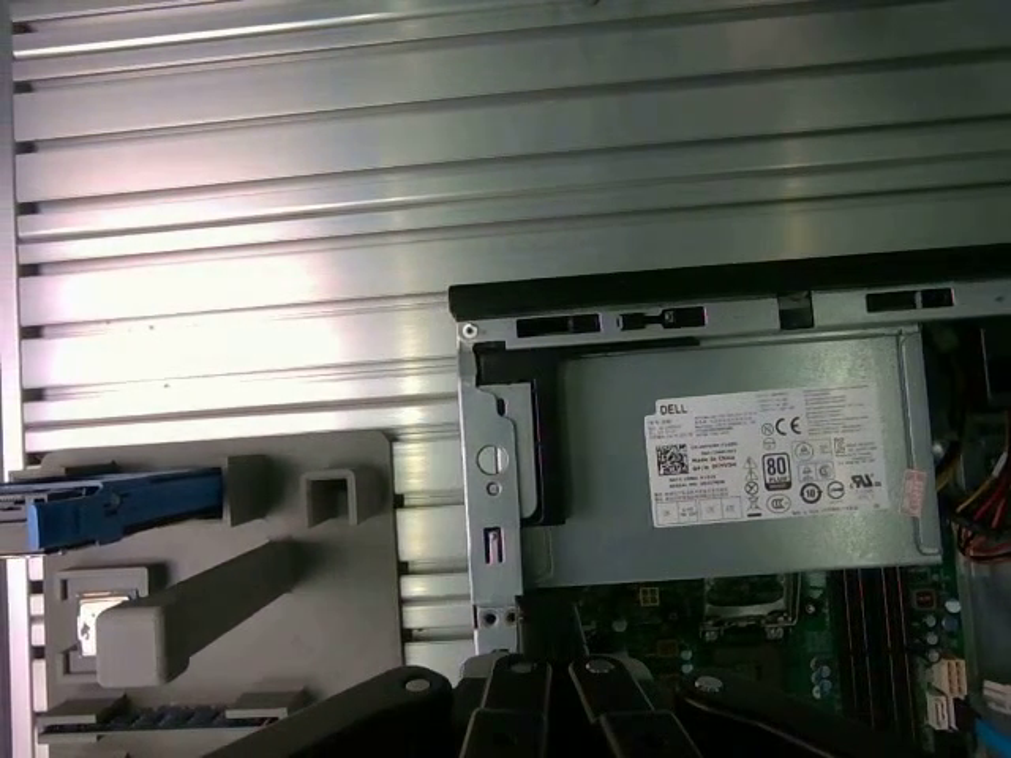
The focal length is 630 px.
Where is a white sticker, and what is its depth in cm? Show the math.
Location: (777, 454)
Edge pixels: (648, 465), (882, 445)
Size in the image = sqrt((882 - 648)**2 + (465 - 445)**2) = 235 px
Actual size ~ 7.8 cm
Depth = focal length * actual size / size in the image = 630 * 7.8 / 235 = 20.9 cm
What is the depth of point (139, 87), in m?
0.393
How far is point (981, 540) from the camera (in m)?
0.316
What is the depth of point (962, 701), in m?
0.327
